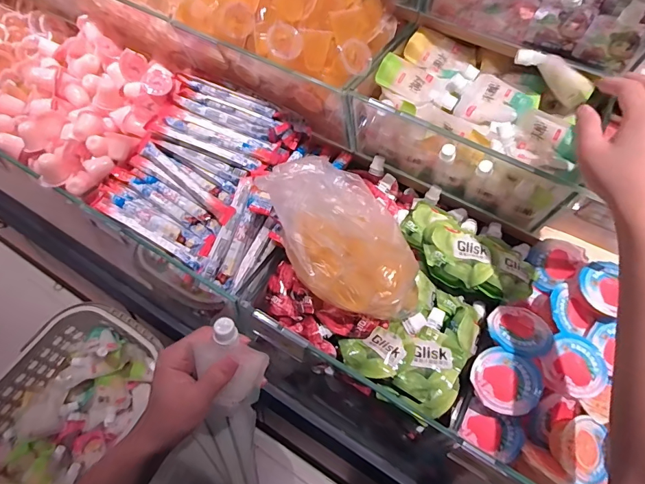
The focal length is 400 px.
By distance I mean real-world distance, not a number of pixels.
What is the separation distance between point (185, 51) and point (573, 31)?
22.79 inches

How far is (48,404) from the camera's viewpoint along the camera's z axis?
80.7 cm

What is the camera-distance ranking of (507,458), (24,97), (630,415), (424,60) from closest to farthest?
(630,415) → (507,458) → (424,60) → (24,97)

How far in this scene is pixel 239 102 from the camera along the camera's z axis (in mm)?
637

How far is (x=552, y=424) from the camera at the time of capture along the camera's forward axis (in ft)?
1.600

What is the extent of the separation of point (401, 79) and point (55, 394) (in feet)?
2.959

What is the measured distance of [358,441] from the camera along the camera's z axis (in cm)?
67.9

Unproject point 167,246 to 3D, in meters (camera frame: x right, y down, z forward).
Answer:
(-0.229, 0.006, 0.581)

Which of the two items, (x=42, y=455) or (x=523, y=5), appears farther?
(x=42, y=455)

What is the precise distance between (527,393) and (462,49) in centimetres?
50.5

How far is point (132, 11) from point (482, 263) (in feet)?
2.222

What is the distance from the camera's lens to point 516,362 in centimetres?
48.2

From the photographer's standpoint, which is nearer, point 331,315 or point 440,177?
point 331,315

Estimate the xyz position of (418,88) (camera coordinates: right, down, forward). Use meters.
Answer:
(0.131, -0.208, 0.543)

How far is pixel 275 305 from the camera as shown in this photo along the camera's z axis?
21.66 inches

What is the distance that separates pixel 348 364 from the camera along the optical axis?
1.636 ft

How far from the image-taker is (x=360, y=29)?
21.93 inches

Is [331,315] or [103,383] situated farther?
[103,383]

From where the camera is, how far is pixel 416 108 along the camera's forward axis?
20.23 inches

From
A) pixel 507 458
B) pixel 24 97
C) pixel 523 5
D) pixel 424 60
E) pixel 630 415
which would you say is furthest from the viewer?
pixel 24 97

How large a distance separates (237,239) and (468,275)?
321 millimetres

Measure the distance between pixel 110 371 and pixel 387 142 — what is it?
2.394 ft

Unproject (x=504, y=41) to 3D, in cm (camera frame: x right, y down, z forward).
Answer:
(26.6, -29.3, 58.7)
